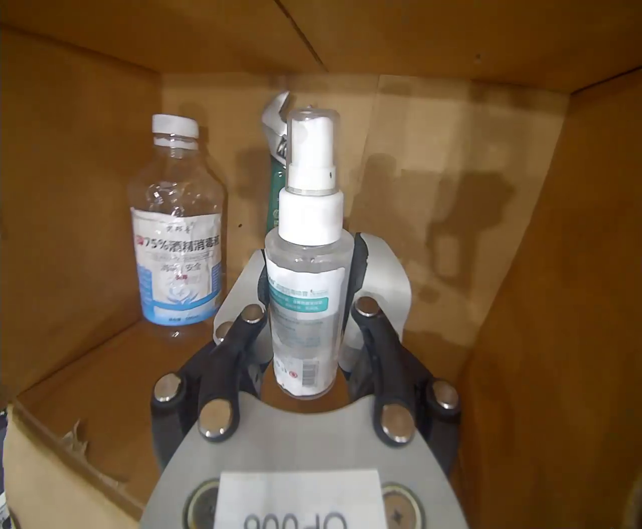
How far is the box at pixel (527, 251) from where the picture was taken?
13.9 cm.
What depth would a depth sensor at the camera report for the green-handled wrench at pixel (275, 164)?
17.6 cm.
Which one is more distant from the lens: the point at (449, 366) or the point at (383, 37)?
The point at (449, 366).
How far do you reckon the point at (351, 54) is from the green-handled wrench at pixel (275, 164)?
8.3 cm.
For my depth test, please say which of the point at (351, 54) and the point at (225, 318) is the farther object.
The point at (351, 54).
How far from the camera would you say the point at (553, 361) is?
10.2 cm.
